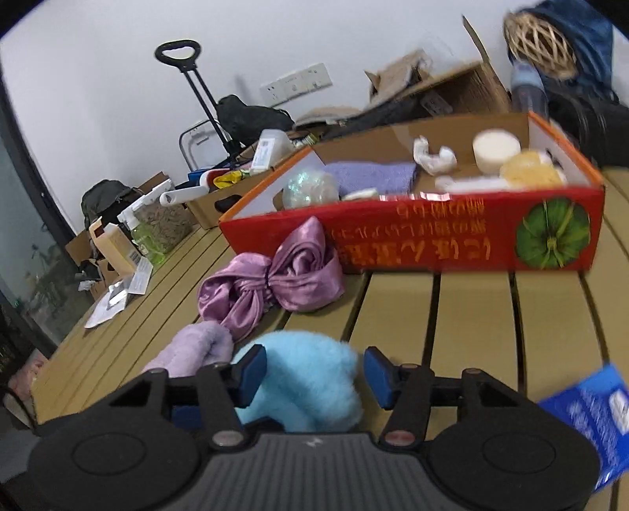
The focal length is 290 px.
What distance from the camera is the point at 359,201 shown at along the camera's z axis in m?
0.20

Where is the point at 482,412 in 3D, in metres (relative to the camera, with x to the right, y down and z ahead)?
(0.042, 0.033, 0.061)

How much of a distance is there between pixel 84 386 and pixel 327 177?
1.380 ft

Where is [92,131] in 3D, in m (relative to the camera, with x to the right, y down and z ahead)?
(-1.372, -0.934, 1.209)

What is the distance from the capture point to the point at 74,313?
60.43 inches

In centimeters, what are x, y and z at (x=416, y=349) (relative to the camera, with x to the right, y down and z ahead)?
(6.3, 4.1, 17.4)

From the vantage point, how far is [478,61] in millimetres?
310

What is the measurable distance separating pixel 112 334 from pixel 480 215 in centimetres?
48.6

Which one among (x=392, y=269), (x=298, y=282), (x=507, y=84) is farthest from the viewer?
(x=507, y=84)

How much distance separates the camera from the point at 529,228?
14.6 centimetres

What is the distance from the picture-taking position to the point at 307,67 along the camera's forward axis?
769 millimetres

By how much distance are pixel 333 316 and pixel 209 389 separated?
0.497 feet

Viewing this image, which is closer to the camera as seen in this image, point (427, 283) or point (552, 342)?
point (552, 342)

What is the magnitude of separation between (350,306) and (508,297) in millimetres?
119

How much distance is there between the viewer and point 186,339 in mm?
203

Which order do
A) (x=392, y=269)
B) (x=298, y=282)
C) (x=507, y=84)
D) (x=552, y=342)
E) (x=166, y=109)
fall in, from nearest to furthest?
(x=552, y=342) → (x=298, y=282) → (x=392, y=269) → (x=507, y=84) → (x=166, y=109)

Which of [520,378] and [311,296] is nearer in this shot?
[520,378]

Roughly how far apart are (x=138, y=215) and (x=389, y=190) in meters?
0.45

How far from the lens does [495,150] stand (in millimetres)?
258

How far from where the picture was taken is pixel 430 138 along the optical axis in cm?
33.0

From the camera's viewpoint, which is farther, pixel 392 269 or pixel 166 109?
pixel 166 109

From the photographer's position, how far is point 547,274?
163 millimetres

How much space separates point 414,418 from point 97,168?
83.21 inches
